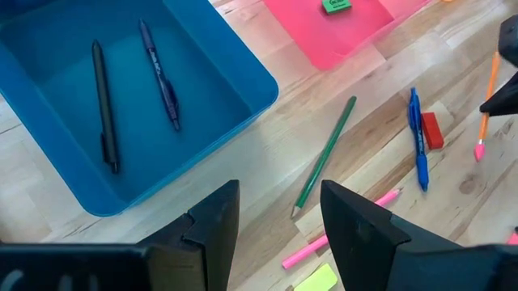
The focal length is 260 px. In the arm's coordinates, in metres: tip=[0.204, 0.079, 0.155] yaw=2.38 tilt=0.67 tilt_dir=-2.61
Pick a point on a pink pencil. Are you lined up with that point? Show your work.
Pink pencil: pixel (301, 255)
Going straight down, the gripper lands at: (235, 213)
Offset right in the image ≈ 0.070 m
Offset up in the image ≈ -0.041 m
Image right, in the arm's axes = (cos(yaw), sin(yaw)) = (cos(2.38), sin(2.38)) = (-0.724, 0.690)
Image up, in the arm's axes = (-sin(yaw), cos(yaw)) = (-0.690, -0.724)
Move = offset right * image right + offset up * image up = 0.070 * (-0.724, 0.690) + (-0.041) * (-0.690, -0.724) = (-0.022, 0.078) m
Target = tip + move = (0.204, 0.079) + (-0.022, 0.078) = (0.182, 0.157) m
Distance to move = sqrt((-0.022)^2 + 0.078^2) = 0.081 m
Lined up (within 0.02 m)? 0.081 >= 0.02, so no
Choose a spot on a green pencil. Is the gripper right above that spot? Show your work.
Green pencil: pixel (322, 158)
Going straight down, the gripper lands at: (235, 213)
Offset right in the image ≈ 0.100 m
Offset up in the image ≈ 0.063 m
Image right, in the arm's axes = (cos(yaw), sin(yaw)) = (cos(2.38), sin(2.38)) = (-0.724, 0.690)
Image up, in the arm's axes = (-sin(yaw), cos(yaw)) = (-0.690, -0.724)
Move = offset right * image right + offset up * image up = 0.100 * (-0.724, 0.690) + 0.063 * (-0.690, -0.724) = (-0.116, 0.023) m
Target = tip + move = (0.204, 0.079) + (-0.116, 0.023) = (0.088, 0.102) m
Distance to move = sqrt((-0.116)^2 + 0.023^2) = 0.118 m
Lined up (within 0.02 m)? 0.118 >= 0.02, so no
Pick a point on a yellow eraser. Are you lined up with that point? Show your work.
Yellow eraser: pixel (322, 279)
Going straight down, the gripper lands at: (235, 213)
Offset right in the image ≈ 0.092 m
Offset up in the image ≈ -0.067 m
Image right, in the arm's axes = (cos(yaw), sin(yaw)) = (cos(2.38), sin(2.38)) = (-0.724, 0.690)
Image up, in the arm's axes = (-sin(yaw), cos(yaw)) = (-0.690, -0.724)
Move = offset right * image right + offset up * image up = 0.092 * (-0.724, 0.690) + (-0.067) * (-0.690, -0.724) = (-0.020, 0.112) m
Target = tip + move = (0.204, 0.079) + (-0.020, 0.112) = (0.184, 0.191) m
Distance to move = sqrt((-0.020)^2 + 0.112^2) = 0.114 m
Lined up (within 0.02 m)? 0.114 >= 0.02, so no
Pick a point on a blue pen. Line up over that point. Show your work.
Blue pen: pixel (414, 106)
Going straight down, the gripper lands at: (235, 213)
Offset right in the image ≈ 0.238 m
Offset up in the image ≈ 0.143 m
Image right, in the arm's axes = (cos(yaw), sin(yaw)) = (cos(2.38), sin(2.38)) = (-0.724, 0.690)
Image up, in the arm's axes = (-sin(yaw), cos(yaw)) = (-0.690, -0.724)
Move = offset right * image right + offset up * image up = 0.238 * (-0.724, 0.690) + 0.143 * (-0.690, -0.724) = (-0.271, 0.061) m
Target = tip + move = (0.204, 0.079) + (-0.271, 0.061) = (-0.067, 0.140) m
Distance to move = sqrt((-0.271)^2 + 0.061^2) = 0.278 m
Lined up before the move (within 0.02 m)? 0.278 >= 0.02, so no
